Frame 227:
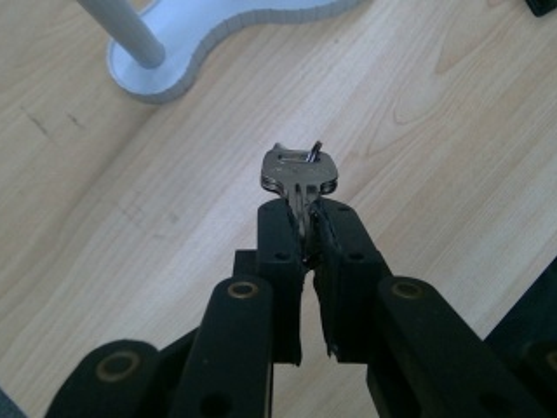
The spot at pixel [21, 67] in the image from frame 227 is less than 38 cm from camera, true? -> yes
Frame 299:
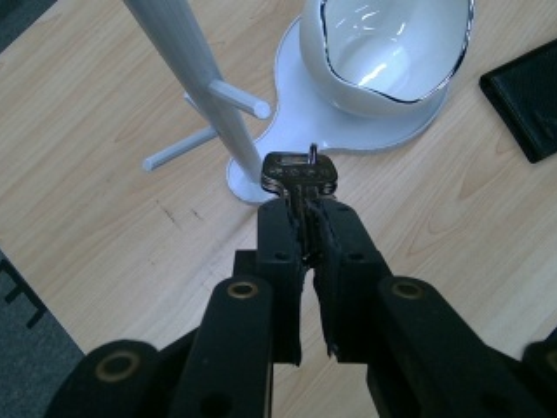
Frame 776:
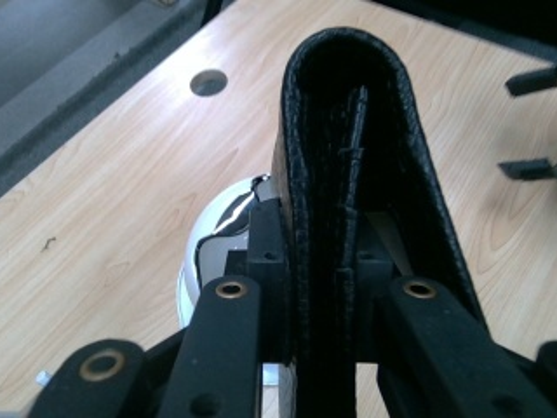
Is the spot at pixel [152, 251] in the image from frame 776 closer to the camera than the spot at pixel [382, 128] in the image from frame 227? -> no
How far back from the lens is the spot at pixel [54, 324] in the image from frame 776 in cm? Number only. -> 34.8
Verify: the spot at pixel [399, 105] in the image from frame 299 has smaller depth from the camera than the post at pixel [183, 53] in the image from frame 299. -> no
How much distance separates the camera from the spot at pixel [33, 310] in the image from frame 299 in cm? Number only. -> 99.8
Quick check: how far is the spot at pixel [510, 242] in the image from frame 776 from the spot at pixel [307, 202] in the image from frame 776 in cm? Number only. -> 34.9
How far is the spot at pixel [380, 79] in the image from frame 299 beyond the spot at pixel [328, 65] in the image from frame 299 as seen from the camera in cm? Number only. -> 7.9
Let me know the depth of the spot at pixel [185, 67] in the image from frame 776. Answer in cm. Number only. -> 50.3
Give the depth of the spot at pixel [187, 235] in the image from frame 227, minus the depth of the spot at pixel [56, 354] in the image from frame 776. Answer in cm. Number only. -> -8.5
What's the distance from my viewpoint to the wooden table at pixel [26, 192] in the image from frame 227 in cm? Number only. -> 25.8
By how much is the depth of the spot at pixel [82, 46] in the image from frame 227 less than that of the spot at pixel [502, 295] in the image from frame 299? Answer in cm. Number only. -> 7.1
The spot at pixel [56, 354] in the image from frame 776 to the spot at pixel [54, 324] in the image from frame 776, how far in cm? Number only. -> 2.8
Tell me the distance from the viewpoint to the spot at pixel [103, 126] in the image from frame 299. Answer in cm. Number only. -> 39.0
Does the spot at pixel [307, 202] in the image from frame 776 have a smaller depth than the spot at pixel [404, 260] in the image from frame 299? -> yes
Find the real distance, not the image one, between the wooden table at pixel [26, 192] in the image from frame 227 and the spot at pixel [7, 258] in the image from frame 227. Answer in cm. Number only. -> 4.8
